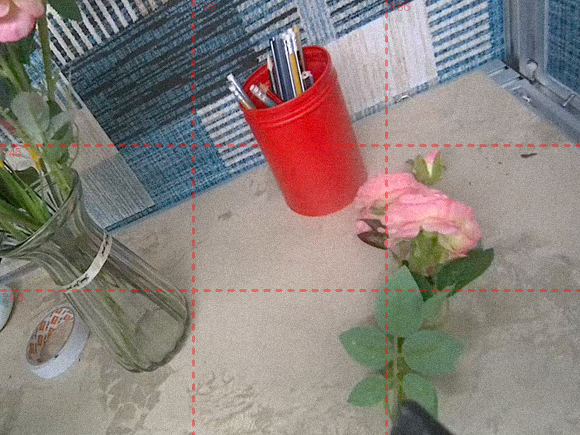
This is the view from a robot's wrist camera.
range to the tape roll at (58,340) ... 0.497 m
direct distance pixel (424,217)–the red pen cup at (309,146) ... 0.133 m
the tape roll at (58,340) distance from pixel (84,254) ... 0.239 m
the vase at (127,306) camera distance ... 0.380 m
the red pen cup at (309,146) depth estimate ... 0.442 m
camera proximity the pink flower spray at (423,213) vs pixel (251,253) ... the pink flower spray at (423,213)
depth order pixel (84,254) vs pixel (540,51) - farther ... pixel (540,51)
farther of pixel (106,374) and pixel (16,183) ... pixel (106,374)
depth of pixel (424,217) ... 0.380 m
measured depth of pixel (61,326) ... 0.512 m
